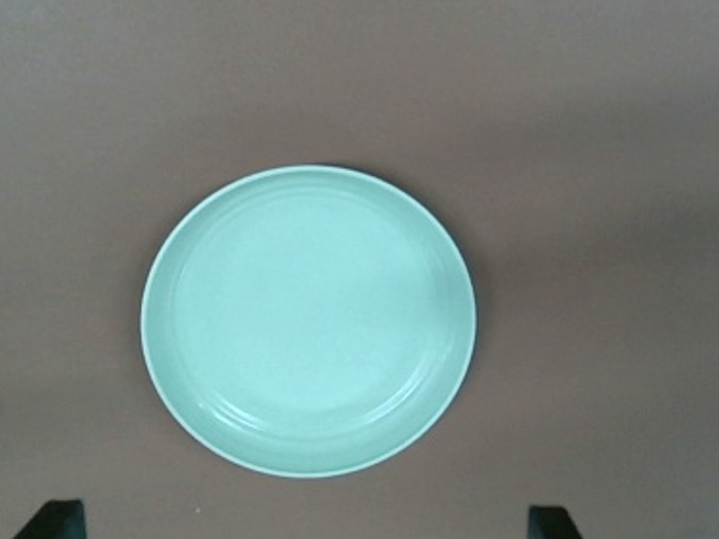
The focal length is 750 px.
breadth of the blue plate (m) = 0.198
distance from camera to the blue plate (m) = 0.466
